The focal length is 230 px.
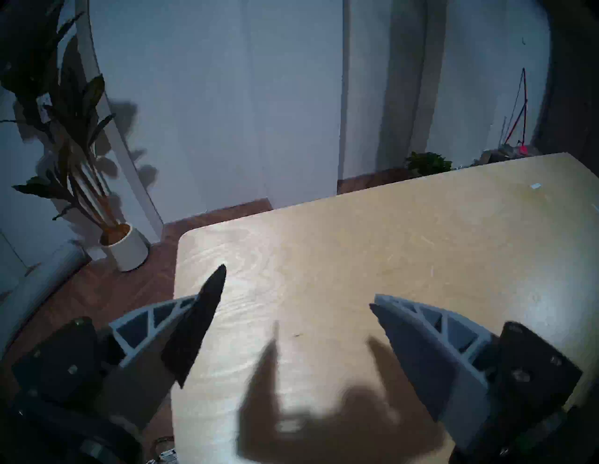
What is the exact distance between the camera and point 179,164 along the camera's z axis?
54.51 inches

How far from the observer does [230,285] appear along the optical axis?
250mm

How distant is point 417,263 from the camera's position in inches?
10.15

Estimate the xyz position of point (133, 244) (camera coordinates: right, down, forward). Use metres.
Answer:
(-0.935, 0.073, 1.223)

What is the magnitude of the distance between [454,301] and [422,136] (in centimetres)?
191.1

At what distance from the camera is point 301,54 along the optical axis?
107.3 centimetres

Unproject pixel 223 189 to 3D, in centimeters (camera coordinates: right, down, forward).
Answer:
(-51.9, -30.3, 159.8)

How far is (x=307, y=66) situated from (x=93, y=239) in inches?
64.05

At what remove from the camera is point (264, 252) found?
0.935ft

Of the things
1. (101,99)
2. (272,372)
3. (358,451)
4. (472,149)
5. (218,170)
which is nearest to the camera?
(358,451)

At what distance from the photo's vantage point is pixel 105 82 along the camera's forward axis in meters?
0.96

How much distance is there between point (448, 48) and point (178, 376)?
2.06 metres

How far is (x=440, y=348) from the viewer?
0.06 meters

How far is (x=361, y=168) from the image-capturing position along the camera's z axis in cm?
188.2

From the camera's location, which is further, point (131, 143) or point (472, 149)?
point (472, 149)

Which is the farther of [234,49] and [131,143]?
[131,143]

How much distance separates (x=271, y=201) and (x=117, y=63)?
120.9cm

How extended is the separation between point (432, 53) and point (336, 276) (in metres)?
1.93

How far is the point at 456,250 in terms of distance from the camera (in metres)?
0.27

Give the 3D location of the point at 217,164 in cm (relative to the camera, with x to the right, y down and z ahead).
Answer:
(-52.1, -44.7, 147.6)

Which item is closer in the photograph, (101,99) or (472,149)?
(101,99)

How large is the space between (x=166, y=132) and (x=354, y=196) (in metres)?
1.34

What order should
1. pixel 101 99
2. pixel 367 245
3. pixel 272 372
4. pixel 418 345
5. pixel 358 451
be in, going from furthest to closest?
1. pixel 101 99
2. pixel 367 245
3. pixel 272 372
4. pixel 358 451
5. pixel 418 345
